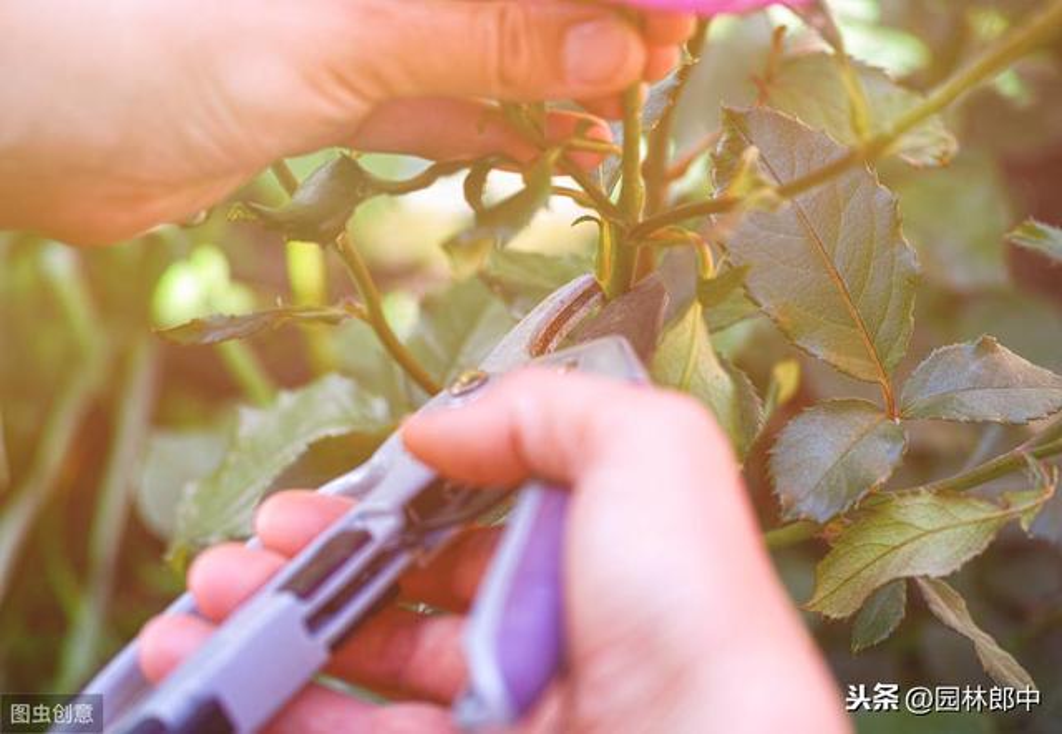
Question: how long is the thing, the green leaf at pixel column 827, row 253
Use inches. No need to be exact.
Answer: 3 in end to end.

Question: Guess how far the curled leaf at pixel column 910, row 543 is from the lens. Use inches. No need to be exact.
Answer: 20 in, roughly.

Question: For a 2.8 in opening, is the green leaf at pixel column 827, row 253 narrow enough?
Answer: yes

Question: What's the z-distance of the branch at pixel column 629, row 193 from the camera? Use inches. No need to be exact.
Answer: Depth: 20 in.

